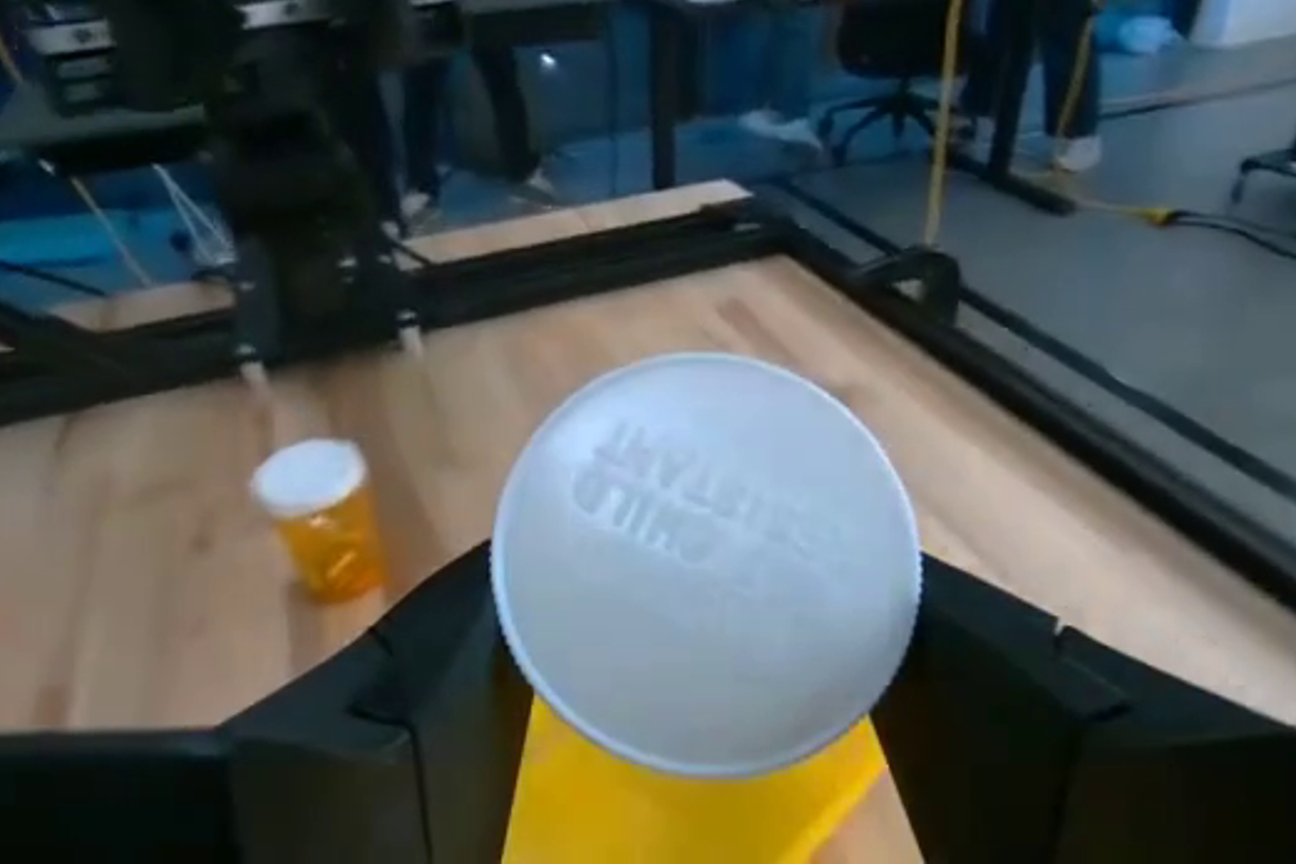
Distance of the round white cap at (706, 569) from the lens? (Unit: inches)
It's 3.0 inches away.
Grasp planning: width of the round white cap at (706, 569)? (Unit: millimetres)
Something like 42 millimetres.
